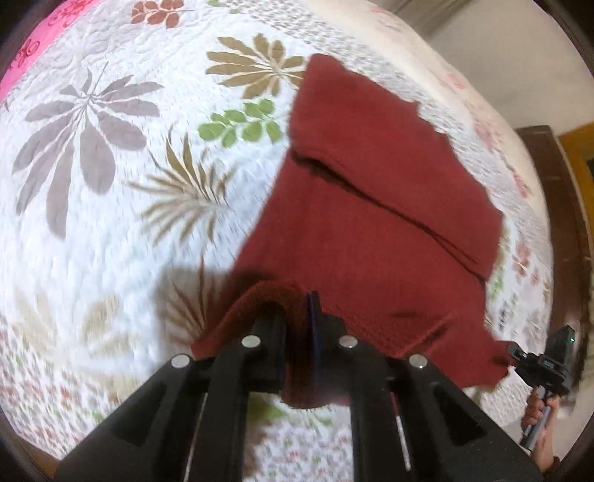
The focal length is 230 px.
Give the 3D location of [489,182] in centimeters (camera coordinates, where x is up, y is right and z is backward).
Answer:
(14.3, 44.8, -37.7)

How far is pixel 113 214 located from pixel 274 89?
20.4 centimetres

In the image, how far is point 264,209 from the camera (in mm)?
185

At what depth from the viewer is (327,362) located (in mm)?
67

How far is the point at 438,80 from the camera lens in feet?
1.55

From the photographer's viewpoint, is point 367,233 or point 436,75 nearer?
point 367,233

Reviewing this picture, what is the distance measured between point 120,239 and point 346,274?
17.7cm

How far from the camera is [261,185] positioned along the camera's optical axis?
18.8 cm

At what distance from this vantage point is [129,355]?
114 millimetres

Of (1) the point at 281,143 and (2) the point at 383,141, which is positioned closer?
(1) the point at 281,143

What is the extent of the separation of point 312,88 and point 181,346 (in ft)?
0.94

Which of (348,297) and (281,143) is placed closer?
(348,297)

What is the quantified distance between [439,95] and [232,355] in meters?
0.64

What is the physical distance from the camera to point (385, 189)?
244 mm

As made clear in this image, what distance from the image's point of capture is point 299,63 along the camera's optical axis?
0.23 metres

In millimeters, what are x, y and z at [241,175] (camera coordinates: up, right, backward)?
(57, -47, -180)

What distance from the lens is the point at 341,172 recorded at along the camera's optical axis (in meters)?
0.22

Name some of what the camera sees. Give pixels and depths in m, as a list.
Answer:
- dark red knitted garment (375, 223): 0.227 m
- white floral quilt (111, 185): 0.121 m
